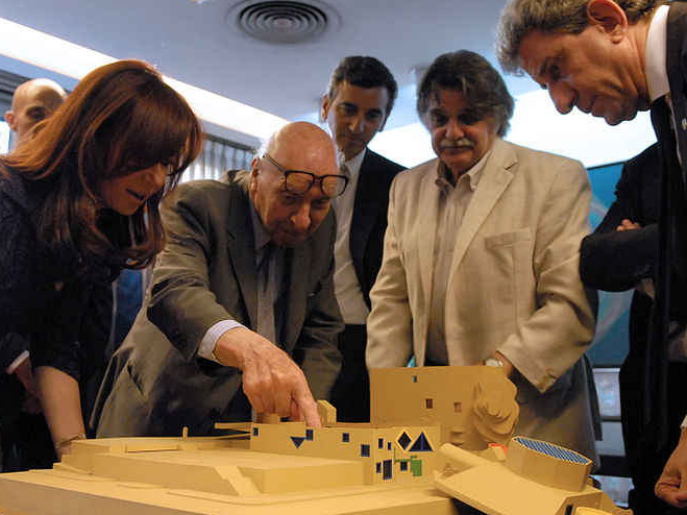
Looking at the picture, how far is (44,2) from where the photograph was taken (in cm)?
368

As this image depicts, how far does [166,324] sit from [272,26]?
2812 mm

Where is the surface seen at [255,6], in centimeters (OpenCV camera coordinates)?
(-45, -128, 373)

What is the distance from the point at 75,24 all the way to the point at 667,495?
3727 millimetres

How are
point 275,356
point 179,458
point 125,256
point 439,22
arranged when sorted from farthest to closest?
point 439,22 > point 125,256 > point 275,356 > point 179,458

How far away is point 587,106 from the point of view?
140 cm

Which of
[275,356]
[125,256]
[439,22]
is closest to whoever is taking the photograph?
[275,356]

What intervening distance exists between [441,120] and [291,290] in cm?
69

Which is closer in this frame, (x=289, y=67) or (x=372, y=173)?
(x=372, y=173)

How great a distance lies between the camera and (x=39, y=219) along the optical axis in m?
1.26

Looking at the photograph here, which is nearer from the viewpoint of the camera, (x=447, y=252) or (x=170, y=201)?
(x=170, y=201)

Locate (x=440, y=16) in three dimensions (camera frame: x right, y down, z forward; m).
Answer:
(0.50, -1.25, 3.81)

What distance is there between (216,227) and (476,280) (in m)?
0.68

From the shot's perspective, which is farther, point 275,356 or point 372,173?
point 372,173

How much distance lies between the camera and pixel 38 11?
12.4ft

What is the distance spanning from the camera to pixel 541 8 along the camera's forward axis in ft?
4.58

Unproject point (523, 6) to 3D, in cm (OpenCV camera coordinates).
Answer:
(35, -49, 144)

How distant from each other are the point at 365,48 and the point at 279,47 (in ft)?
1.59

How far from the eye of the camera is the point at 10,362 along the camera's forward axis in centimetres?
236

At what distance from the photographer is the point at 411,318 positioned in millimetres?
2015

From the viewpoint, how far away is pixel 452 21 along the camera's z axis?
12.7ft

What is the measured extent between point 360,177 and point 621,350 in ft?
6.26

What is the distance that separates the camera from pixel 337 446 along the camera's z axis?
95 cm
